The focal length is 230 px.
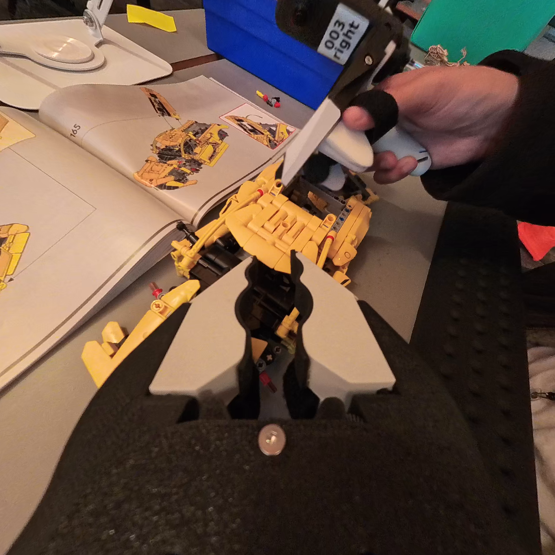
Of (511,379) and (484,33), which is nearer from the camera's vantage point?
(511,379)

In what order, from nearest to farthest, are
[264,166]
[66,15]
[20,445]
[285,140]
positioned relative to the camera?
[20,445]
[264,166]
[285,140]
[66,15]

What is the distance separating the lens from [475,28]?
0.858 m

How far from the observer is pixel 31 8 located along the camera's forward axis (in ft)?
4.764

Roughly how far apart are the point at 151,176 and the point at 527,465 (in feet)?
1.249

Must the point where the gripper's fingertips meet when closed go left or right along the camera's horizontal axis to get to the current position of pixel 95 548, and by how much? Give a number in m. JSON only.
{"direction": "left", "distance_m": 0.029}

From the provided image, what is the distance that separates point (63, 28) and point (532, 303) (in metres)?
0.704

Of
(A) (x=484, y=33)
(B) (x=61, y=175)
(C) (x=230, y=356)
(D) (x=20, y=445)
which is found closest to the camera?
(C) (x=230, y=356)

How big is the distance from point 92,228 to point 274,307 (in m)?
0.152

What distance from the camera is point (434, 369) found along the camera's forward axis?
0.643 feet

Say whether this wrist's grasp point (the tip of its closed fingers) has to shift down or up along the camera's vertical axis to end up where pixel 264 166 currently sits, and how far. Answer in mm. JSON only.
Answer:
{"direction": "up", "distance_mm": 128}

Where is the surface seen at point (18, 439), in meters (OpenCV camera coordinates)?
(-0.141, 0.088, 0.126)

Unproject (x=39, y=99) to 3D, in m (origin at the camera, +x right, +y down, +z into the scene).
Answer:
(-0.257, -0.192, 0.251)

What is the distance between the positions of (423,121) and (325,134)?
90 millimetres

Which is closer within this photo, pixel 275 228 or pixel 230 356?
pixel 230 356

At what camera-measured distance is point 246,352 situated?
0.241 feet

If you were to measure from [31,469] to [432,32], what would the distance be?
1539mm

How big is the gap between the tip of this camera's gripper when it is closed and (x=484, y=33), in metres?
1.360

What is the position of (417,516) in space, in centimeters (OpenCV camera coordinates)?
(2.4, 4.1, 4.0)

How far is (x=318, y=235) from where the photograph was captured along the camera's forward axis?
172 mm

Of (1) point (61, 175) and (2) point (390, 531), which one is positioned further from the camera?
(1) point (61, 175)

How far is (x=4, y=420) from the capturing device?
12.9cm

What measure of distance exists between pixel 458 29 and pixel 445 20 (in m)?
0.061

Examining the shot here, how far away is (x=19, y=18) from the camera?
53.82 inches

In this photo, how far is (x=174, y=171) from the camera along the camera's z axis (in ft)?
0.782

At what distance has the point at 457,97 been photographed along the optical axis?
175mm

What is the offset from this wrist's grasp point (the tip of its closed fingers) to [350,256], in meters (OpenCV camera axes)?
(0.063, -0.004, 0.047)
